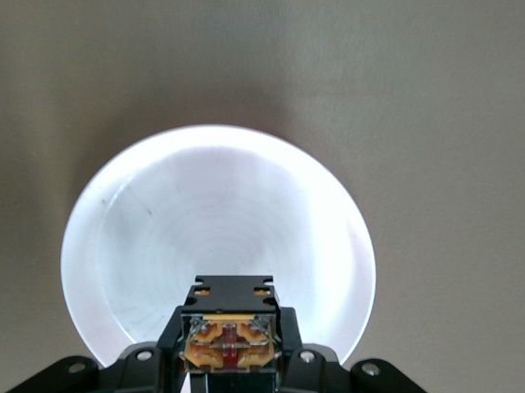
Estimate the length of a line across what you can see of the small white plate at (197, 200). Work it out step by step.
True size: about 18.0 cm
Edges: (62, 247), (370, 241)
Apparent size = sqrt((370 - 62)^2 + (247 - 241)^2) = 308 px
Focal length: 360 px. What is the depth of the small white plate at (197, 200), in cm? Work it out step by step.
Distance from the camera = focal length * true size / apparent size = 360 * 18.0 / 308 = 21.0 cm
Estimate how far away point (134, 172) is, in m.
0.208
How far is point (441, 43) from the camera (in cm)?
19.6
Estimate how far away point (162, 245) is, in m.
0.223
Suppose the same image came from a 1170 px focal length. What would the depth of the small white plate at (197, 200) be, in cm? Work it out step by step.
Distance from the camera = focal length * true size / apparent size = 1170 * 18.0 / 308 = 68.4 cm
